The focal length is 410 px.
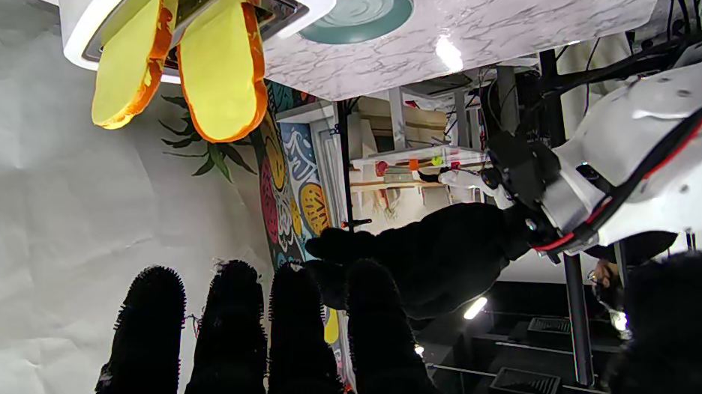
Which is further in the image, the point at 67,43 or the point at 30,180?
the point at 30,180

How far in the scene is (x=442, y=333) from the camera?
5130 millimetres

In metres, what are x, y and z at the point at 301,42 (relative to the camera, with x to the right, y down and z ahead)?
(-0.091, -0.280, 0.725)

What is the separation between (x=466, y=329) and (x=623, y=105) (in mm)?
5453

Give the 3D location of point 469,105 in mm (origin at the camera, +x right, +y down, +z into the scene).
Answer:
(1096, -861, 3966)

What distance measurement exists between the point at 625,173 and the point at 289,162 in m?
1.13

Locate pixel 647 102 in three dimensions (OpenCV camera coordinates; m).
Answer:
(0.204, -0.066, 0.303)

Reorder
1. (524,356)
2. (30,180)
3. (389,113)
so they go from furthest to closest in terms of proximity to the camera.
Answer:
(524,356), (389,113), (30,180)

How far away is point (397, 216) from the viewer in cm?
332.7

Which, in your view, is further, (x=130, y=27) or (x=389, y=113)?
(x=389, y=113)

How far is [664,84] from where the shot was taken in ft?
0.99

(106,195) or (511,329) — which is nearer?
(106,195)

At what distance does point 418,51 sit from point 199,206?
24.19 inches

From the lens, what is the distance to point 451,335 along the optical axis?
517.3 centimetres

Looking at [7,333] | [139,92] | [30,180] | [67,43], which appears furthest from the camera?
[30,180]

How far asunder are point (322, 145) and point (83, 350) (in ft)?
3.28

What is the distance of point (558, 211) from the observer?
30.9 centimetres

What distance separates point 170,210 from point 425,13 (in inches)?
26.31

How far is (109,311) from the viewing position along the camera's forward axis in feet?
2.40

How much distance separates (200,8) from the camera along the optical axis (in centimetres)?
26.0

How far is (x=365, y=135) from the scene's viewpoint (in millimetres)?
3363

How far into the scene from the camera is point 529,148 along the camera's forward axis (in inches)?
11.85

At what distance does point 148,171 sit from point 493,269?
31.76 inches
